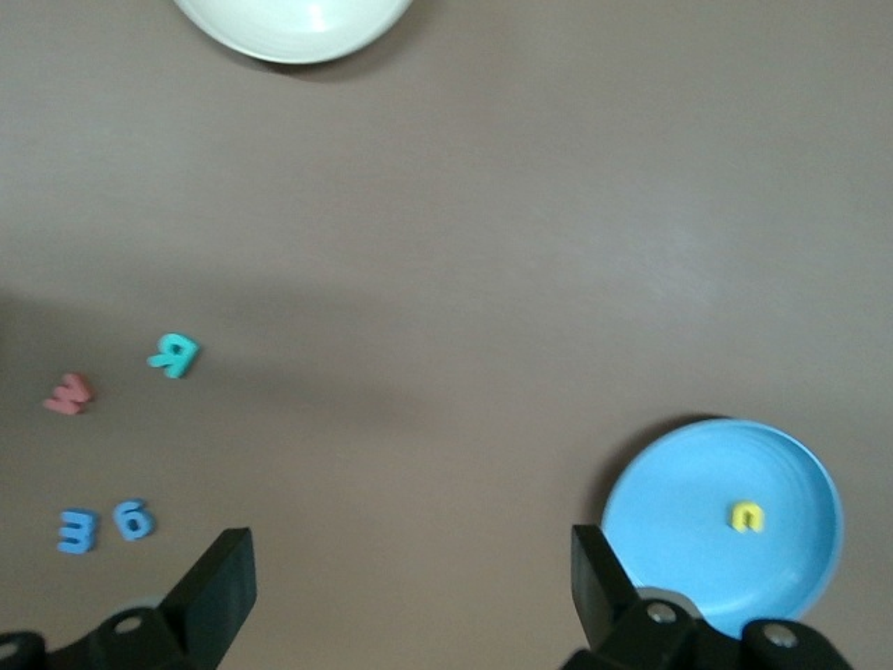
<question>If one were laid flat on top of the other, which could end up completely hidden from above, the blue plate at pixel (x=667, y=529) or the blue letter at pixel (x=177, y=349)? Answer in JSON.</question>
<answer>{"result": "the blue letter"}</answer>
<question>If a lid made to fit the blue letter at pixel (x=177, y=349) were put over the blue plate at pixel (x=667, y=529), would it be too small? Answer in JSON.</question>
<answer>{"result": "yes"}</answer>
